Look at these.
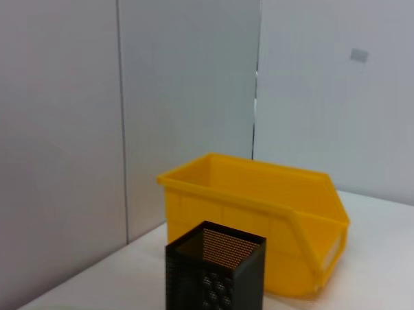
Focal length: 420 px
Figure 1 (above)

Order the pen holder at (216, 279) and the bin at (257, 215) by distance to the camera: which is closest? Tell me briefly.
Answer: The pen holder.
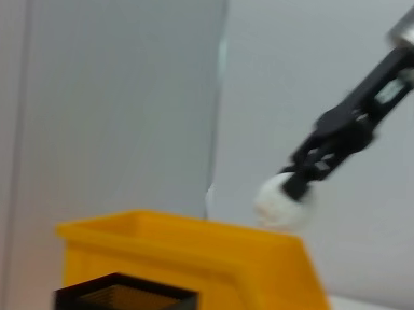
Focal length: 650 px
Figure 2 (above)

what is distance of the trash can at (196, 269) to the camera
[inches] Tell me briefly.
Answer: Depth: 20.7 in.
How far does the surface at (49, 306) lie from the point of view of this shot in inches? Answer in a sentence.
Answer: It's 27.5 in away.
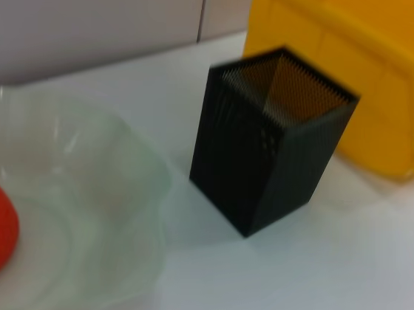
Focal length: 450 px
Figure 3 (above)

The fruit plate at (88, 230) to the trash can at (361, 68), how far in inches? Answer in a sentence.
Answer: The distance is about 9.5 in.
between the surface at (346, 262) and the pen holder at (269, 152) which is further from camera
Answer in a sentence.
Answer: The surface at (346, 262), it's more distant.
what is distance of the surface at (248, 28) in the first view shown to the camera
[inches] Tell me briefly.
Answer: Maybe 33.0 in.
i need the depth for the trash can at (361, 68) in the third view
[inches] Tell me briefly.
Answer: Depth: 14.1 in.
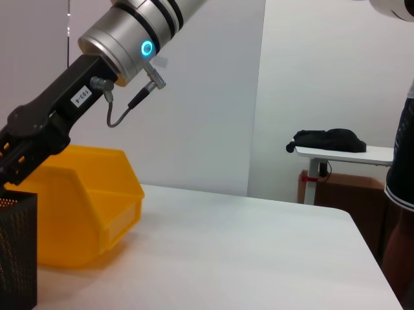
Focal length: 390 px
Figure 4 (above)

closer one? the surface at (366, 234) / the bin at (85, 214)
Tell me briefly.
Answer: the bin at (85, 214)
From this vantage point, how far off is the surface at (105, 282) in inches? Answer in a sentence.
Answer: The depth is 16.9 in.
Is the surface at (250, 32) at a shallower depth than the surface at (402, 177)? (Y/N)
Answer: Y
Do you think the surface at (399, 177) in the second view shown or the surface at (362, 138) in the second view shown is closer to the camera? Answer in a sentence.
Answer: The surface at (362, 138) in the second view shown sits closer.
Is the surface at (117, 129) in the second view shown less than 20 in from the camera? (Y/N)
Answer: N
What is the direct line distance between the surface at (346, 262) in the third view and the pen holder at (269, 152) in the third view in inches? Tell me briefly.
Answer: Straight line: 4.7 in.
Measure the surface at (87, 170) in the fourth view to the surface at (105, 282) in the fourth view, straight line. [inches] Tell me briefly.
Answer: About 7.0 in.
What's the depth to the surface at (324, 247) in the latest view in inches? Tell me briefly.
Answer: About 22.5 in.
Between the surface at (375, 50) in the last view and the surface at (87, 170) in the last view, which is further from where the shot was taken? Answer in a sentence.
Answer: The more distant is the surface at (375, 50) in the last view.
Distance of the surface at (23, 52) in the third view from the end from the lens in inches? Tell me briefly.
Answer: About 24.4 in.
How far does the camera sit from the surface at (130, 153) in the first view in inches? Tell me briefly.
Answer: Approximately 23.4 in.
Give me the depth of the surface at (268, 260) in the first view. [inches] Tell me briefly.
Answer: 19.3 in.
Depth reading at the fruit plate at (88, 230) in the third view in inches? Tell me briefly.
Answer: Somewhere near 12.3 in.
